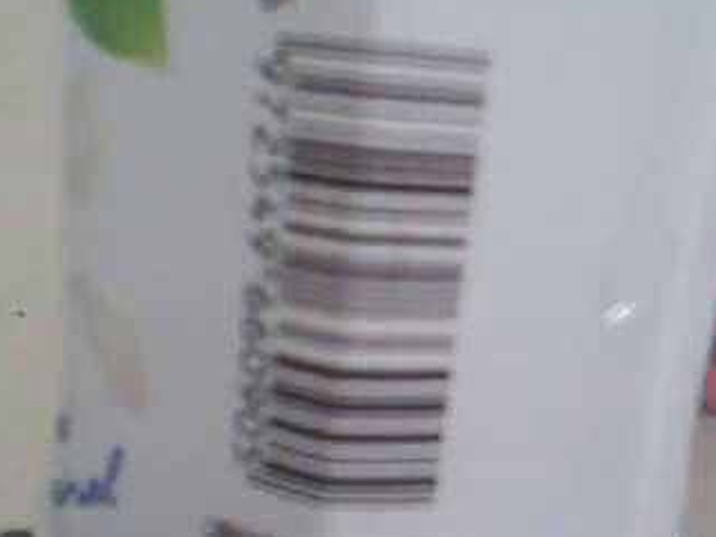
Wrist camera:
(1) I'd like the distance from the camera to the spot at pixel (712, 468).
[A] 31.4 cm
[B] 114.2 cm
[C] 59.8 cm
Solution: A
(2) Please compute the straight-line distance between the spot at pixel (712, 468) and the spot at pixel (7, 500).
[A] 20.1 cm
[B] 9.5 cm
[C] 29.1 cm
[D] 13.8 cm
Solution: A
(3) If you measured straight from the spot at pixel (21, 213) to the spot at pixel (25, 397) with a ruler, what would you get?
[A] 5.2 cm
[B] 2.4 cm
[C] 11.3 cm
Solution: A
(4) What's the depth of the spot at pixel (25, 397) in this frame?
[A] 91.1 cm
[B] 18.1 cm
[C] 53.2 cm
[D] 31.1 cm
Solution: D
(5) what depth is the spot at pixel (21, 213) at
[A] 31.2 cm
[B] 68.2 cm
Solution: A
